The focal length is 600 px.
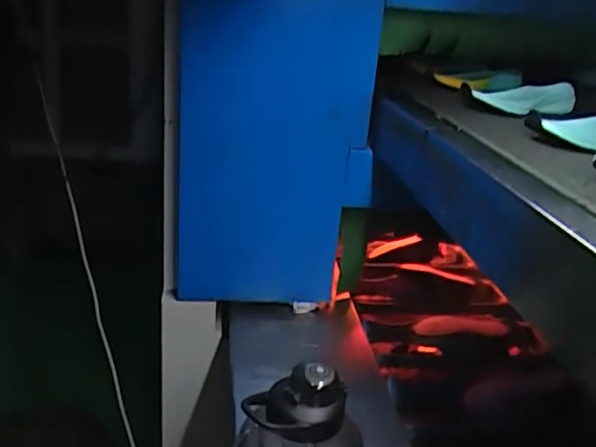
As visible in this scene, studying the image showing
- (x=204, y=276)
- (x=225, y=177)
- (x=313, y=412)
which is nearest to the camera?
(x=313, y=412)

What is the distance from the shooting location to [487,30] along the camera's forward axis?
1.082 meters

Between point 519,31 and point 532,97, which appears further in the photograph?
point 519,31

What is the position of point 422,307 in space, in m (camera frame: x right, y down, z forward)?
(0.288, 0.194, 1.402)

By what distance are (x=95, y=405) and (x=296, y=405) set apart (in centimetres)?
146.1

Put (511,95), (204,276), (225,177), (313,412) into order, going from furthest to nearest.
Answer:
(204,276) > (225,177) > (511,95) > (313,412)

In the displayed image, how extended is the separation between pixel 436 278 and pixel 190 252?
0.592m

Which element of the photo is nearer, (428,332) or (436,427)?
(436,427)

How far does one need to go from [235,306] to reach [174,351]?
0.191 m

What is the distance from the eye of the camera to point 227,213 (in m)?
1.318

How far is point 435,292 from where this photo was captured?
1389mm

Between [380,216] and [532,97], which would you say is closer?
[532,97]

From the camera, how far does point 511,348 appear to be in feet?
3.869

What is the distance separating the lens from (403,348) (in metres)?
1.294

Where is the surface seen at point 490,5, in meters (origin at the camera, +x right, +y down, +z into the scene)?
(0.334, -0.378, 1.055)

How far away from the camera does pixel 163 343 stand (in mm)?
1194

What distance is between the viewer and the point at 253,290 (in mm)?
1487

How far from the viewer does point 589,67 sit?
1.209 meters

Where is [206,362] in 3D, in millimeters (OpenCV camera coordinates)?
(-181, 275, 1194)

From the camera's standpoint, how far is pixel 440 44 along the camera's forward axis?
3.459ft

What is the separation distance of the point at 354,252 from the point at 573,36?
582mm

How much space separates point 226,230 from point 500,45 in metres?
0.693

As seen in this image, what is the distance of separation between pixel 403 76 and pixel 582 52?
0.387 metres
